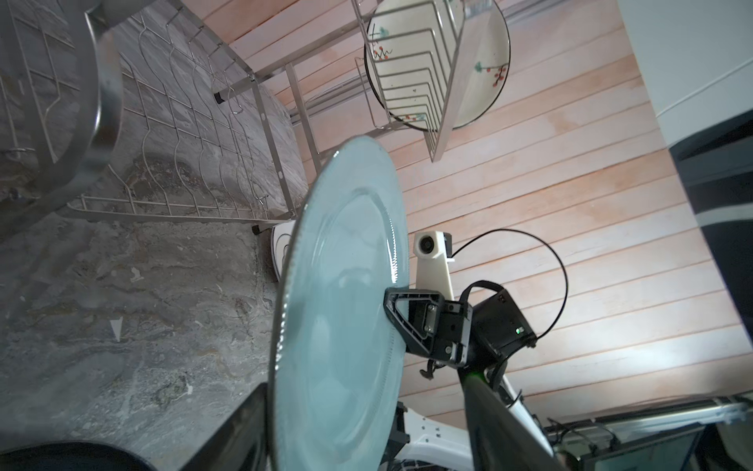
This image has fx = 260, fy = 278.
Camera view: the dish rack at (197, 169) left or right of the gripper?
left
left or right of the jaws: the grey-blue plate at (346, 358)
left
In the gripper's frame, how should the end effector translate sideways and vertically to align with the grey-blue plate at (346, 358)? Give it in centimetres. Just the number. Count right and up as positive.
-1.3, -5.2
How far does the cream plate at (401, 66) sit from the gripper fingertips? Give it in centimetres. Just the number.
39.2
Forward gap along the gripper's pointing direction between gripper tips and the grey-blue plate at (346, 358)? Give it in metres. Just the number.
0.060
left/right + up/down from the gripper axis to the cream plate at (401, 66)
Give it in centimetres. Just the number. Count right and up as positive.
5.0, 12.9
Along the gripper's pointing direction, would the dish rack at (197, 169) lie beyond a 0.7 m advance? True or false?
False.
